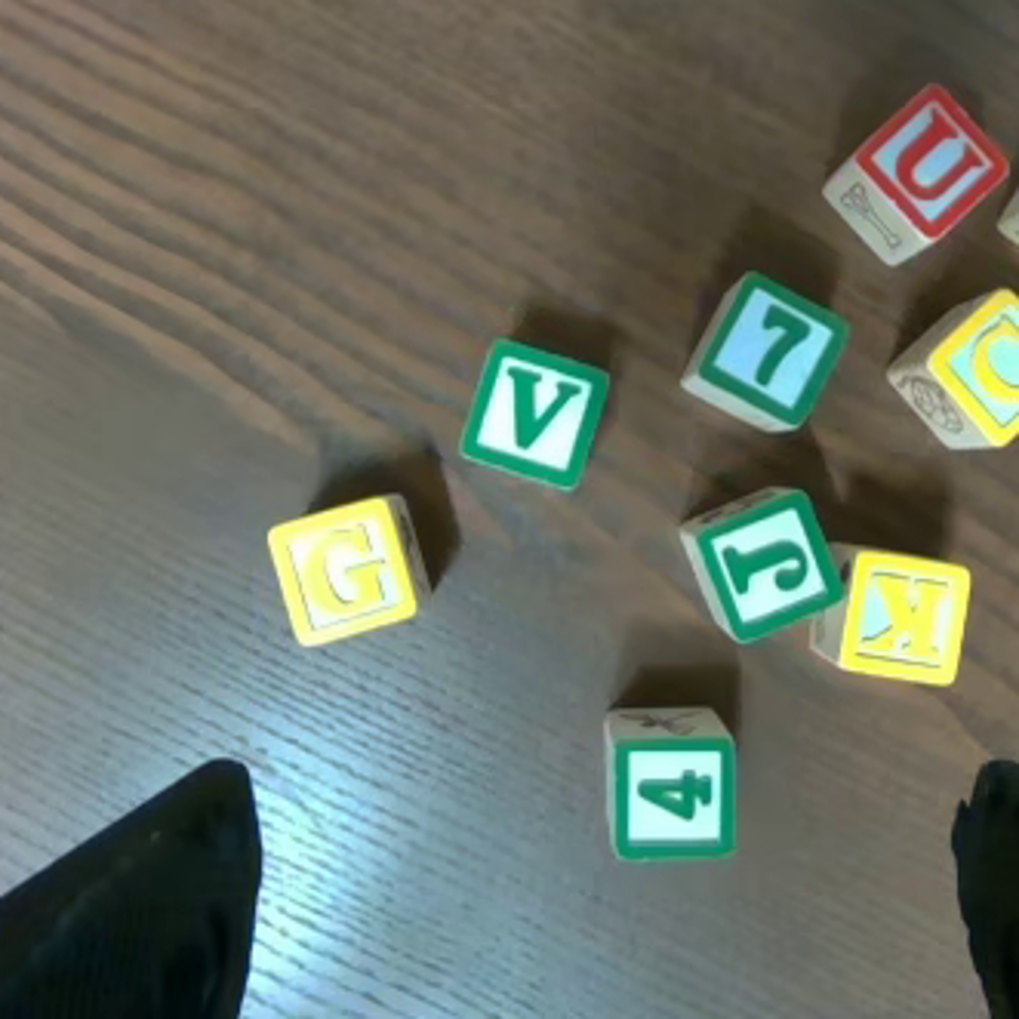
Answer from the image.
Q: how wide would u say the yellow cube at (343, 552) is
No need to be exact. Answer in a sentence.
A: It measures about 3 cm.
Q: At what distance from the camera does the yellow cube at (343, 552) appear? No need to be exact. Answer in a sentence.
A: It's 24 cm away.
